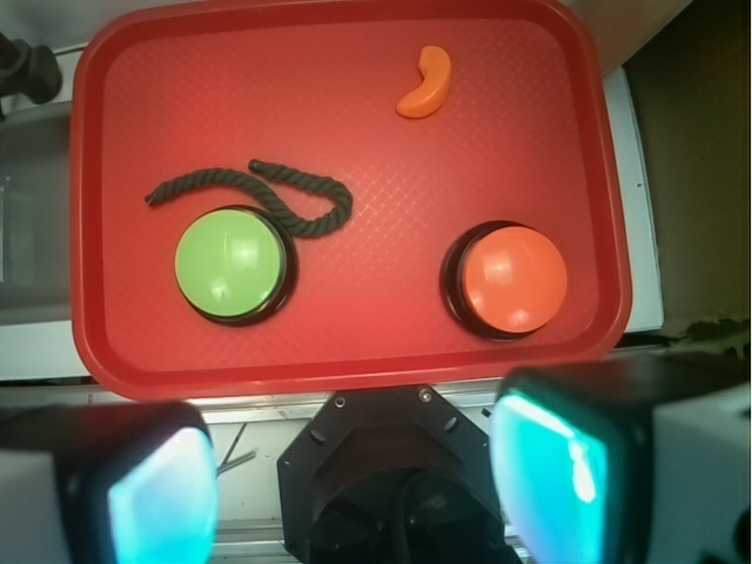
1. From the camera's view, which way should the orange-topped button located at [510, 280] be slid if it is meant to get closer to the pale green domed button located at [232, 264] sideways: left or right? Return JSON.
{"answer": "left"}
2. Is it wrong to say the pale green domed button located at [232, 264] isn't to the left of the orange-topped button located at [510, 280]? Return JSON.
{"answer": "yes"}
